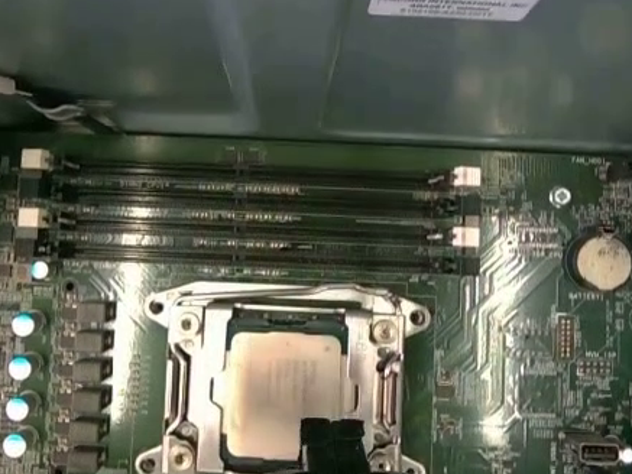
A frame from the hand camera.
measured depth of the spot at pixel (47, 217) = 19 cm.
the spot at pixel (168, 317) range from camera = 20 cm.
the spot at pixel (462, 117) camera distance = 18 cm.
distance camera to the spot at pixel (162, 190) = 21 cm.
the spot at pixel (428, 283) range from camera = 21 cm.
3D dist the spot at pixel (162, 190) to the spot at pixel (168, 317) = 5 cm.
